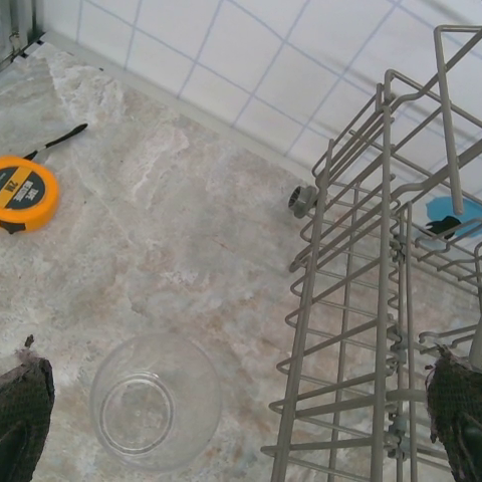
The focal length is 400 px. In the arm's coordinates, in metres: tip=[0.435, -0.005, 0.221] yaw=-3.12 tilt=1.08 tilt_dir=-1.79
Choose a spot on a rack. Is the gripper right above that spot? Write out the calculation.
Rack: at (356, 404)
Where the gripper would land: (117, 445)
Offset right in the picture: about 0.092 m
Offset up in the picture: about 0.010 m
Picture right, in the arm's axes = (cos(yaw), sin(yaw)) = (cos(-3.12), sin(-3.12)) = (-1.000, -0.022)
Picture up, in the arm's axes = (-sin(yaw), cos(yaw)) = (0.022, -1.000)
Move = offset right * picture right + offset up * picture up = 0.092 * (-1.000, -0.022) + 0.010 * (0.022, -1.000) = (-0.092, -0.012) m
Goal = tip + move = (0.435, -0.005) + (-0.092, -0.012) = (0.343, -0.017) m
Length of the move = sqrt((-0.092)^2 + (-0.012)^2) = 0.093 m
Lined up (within 0.02 m)? 0.093 >= 0.02, so no
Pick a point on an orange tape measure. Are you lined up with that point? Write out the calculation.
Orange tape measure: at (13, 196)
Where the gripper would land: (117, 445)
Offset right in the picture: about -0.105 m
Offset up in the picture: about 0.167 m
Picture right, in the arm's axes = (cos(yaw), sin(yaw)) = (cos(-3.12), sin(-3.12)) = (-1.000, -0.022)
Picture up, in the arm's axes = (-sin(yaw), cos(yaw)) = (0.022, -1.000)
Move = offset right * picture right + offset up * picture up = -0.105 * (-1.000, -0.022) + 0.167 * (0.022, -1.000) = (0.109, -0.165) m
Goal = tip + move = (0.435, -0.005) + (0.109, -0.165) = (0.544, -0.170) m
Length of the move = sqrt(0.109^2 + (-0.165)^2) = 0.198 m
Lined up (within 0.02 m)? 0.198 >= 0.02, so no
